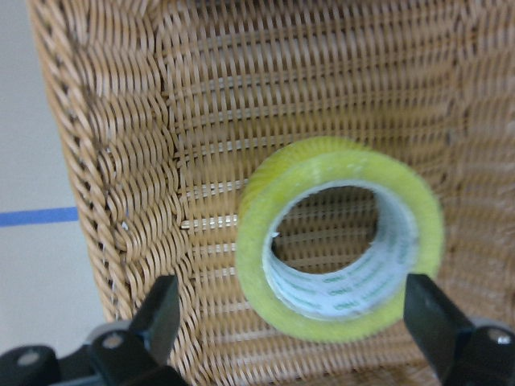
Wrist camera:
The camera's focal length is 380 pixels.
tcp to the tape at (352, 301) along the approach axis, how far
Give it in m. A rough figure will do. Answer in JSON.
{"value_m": 0.06}
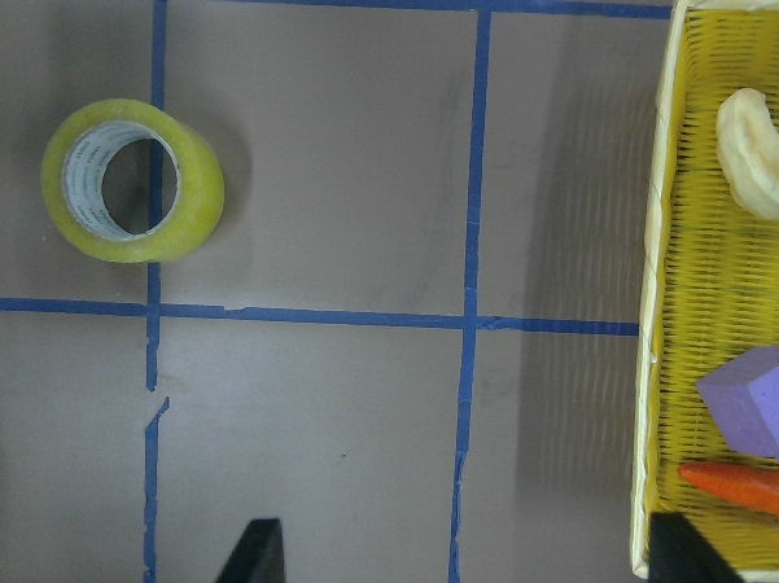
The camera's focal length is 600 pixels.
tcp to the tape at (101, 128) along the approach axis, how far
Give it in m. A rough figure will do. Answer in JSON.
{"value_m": 0.26}
